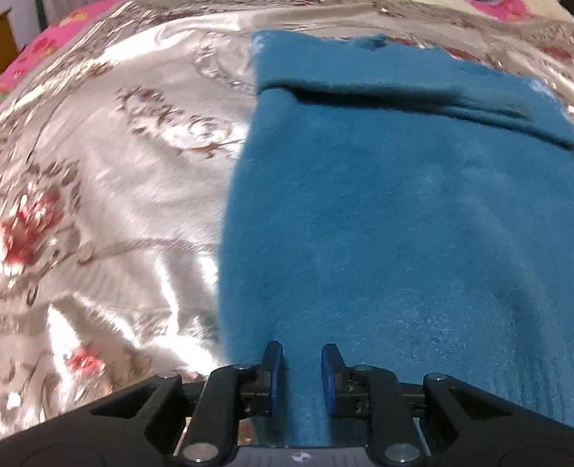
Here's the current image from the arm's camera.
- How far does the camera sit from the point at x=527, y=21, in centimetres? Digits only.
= 73.7
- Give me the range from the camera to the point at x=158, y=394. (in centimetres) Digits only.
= 7.7
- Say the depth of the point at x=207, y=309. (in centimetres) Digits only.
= 18.2
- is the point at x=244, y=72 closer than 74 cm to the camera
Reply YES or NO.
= YES
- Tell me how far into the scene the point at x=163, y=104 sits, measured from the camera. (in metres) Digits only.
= 0.310
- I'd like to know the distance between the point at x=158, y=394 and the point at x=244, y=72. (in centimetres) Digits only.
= 38.1
